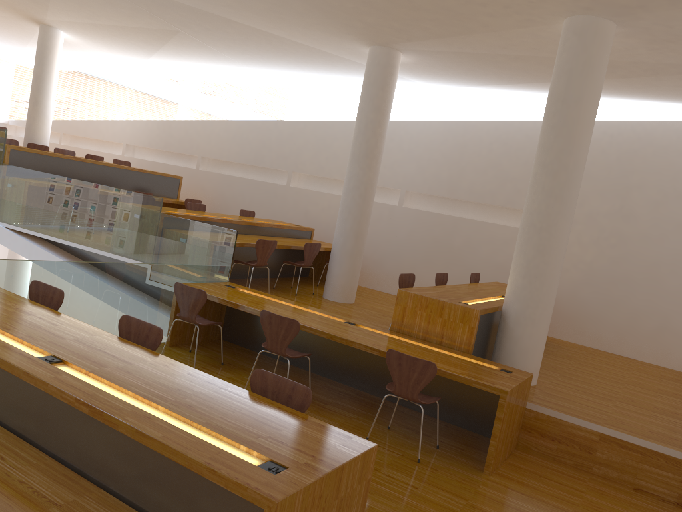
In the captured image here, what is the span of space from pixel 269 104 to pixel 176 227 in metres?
4.89

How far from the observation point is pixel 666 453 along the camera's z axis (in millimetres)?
4165

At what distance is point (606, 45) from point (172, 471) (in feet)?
15.4

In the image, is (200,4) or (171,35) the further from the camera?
(171,35)

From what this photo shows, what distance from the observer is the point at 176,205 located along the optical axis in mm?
10569

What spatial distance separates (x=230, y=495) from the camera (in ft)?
6.94

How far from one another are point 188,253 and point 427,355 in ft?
10.2

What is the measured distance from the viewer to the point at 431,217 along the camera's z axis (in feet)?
29.5

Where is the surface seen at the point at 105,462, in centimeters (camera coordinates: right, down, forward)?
(-98, 86, 246)

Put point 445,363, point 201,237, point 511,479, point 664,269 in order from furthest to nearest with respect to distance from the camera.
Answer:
1. point 664,269
2. point 201,237
3. point 445,363
4. point 511,479

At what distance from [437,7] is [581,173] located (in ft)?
6.75

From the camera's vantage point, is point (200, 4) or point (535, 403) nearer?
point (535, 403)

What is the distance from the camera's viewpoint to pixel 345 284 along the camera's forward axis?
7.61 meters

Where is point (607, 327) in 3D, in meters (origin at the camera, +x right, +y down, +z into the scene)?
(3.49, 0.94, 7.73)

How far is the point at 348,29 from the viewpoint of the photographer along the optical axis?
275 inches

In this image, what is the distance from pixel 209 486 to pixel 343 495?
1.93ft

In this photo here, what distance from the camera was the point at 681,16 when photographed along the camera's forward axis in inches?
178

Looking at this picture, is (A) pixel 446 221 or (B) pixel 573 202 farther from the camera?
(A) pixel 446 221

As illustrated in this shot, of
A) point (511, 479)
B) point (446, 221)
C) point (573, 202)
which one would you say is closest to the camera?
point (511, 479)

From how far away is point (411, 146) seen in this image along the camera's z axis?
9.18m

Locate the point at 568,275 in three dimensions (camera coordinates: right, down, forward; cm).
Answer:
(308, 27, 799)

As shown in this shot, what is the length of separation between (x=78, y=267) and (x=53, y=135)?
10859 mm

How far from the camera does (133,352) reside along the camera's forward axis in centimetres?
329
